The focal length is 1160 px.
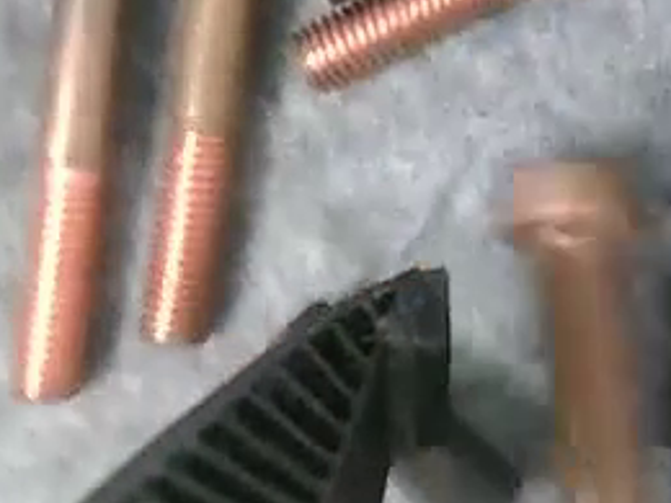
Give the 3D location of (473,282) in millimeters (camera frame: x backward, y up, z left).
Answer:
(-156, -4, -18)

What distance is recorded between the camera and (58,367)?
160mm

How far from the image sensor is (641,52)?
151 millimetres

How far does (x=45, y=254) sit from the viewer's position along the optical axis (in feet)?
0.521

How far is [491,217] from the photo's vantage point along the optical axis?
0.155 metres

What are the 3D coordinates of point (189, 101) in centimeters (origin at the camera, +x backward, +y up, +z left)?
(-15.4, 1.9, 1.9)

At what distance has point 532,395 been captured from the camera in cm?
15.4

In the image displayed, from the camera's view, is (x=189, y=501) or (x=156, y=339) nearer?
(x=189, y=501)

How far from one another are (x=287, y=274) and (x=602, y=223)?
0.047 m

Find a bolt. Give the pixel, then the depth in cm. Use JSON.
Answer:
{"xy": [584, 452], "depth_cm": 14.0}

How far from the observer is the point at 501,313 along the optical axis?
15.5 cm

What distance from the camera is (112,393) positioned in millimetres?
166

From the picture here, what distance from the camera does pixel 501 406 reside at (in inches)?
6.09

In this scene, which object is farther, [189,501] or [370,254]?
[370,254]

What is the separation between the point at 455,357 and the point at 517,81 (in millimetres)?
38

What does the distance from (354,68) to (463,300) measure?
34mm

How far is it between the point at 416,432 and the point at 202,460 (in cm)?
2.5
